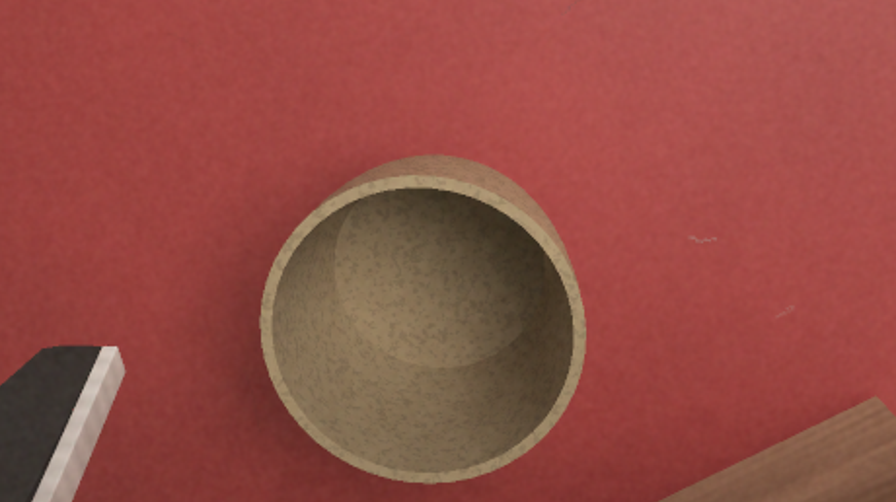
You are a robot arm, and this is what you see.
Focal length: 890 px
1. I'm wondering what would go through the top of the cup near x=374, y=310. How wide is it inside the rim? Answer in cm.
4.7 cm
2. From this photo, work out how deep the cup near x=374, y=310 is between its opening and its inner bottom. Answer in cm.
3.5 cm
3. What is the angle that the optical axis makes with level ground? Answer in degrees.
74°
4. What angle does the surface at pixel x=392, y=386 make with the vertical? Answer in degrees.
8°
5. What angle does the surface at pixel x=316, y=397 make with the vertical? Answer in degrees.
1°
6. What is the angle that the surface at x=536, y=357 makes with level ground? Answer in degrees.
83°
